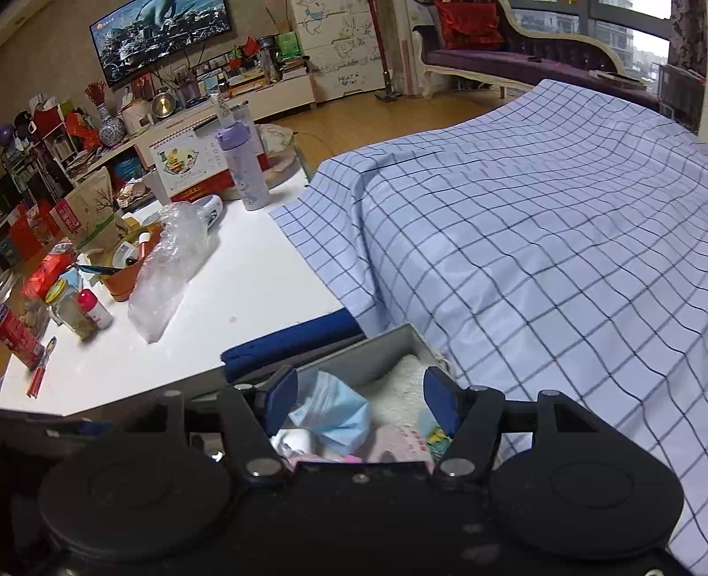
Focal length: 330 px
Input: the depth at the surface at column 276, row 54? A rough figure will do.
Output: about 204 cm
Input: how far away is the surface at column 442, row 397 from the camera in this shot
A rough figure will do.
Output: about 10 cm
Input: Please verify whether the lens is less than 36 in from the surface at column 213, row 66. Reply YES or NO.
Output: NO
